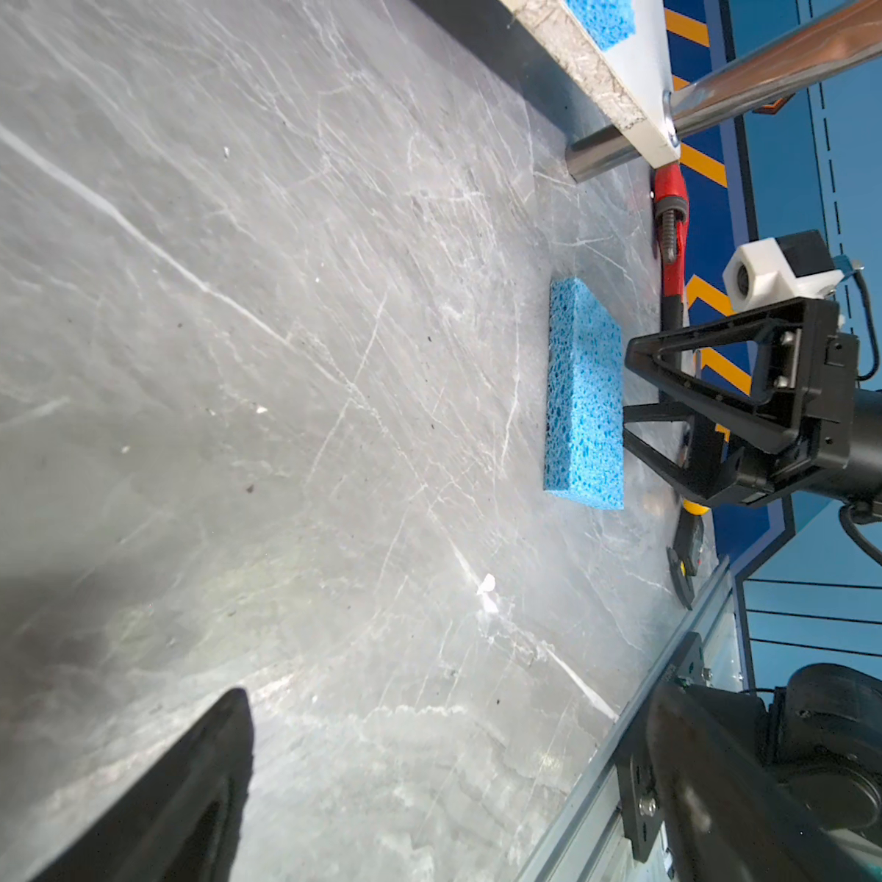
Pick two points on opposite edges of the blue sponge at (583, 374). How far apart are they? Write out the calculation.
Physical size ≈ 12.4 cm
Endpoints: (583, 503), (584, 283)
Apparent size = √((584 - 583)² + (503 - 283)²) = 220 px
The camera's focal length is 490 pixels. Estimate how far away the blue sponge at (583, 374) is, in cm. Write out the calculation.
Depth = focal length · physical size / apparent size = 490 · 12.4 / 220 = 27.6 cm
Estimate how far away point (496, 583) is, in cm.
22.4
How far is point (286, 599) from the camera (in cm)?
14.2
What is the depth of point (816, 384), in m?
0.219
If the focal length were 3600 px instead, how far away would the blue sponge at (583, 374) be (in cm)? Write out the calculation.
Depth = focal length · physical size / apparent size = 3600 · 12.4 / 220 = 202.9 cm
